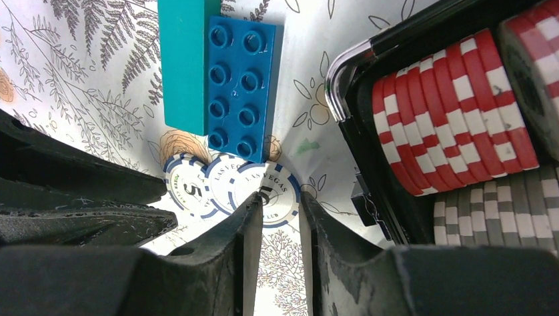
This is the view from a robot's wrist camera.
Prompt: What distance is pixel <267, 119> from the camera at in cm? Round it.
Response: About 13 cm

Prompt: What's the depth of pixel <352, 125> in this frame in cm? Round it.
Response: About 9 cm

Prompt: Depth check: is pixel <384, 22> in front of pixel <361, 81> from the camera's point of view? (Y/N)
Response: N

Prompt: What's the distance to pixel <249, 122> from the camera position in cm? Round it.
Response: About 14 cm

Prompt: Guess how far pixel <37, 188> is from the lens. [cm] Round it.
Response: About 12 cm

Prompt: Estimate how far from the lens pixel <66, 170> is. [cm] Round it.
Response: About 15 cm

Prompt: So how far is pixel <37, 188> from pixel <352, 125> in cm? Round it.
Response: About 13 cm

